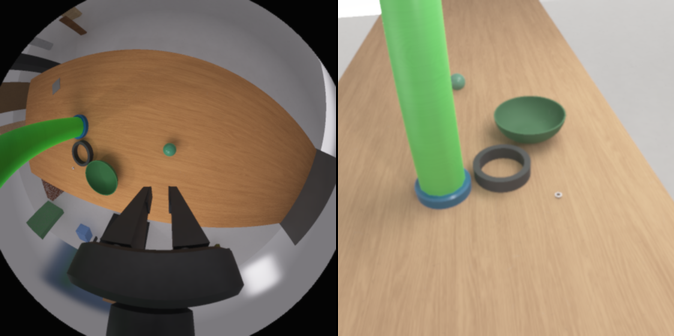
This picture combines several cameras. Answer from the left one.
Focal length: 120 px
> Find the depth of the point at (130, 191). (in centimeters)
41.9 centimeters
> Hey, which is nearer the camera, the point at (294, 179) or the ball @ (169, 149)?
the ball @ (169, 149)
> If you measured from the camera, how much farther would the point at (103, 213) be than the point at (89, 172) (centimeters)?
135.5 centimeters
> Checking: how far is the bowl @ (101, 177) from my camera right now (centimeters)?
39.5 centimeters
